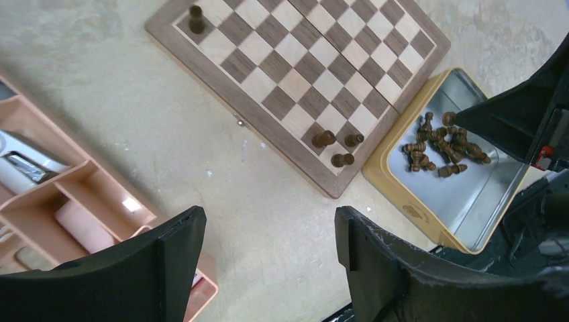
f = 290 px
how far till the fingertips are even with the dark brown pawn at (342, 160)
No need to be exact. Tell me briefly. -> Roughly 14 cm ahead of the tips.
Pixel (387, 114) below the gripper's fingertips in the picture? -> No.
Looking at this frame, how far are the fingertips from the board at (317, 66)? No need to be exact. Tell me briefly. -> It measures 25 cm.
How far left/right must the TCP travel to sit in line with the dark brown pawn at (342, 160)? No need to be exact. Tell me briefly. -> That's 7 cm right.
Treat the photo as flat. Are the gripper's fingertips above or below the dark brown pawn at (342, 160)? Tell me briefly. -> In the photo, the gripper's fingertips are below the dark brown pawn at (342, 160).
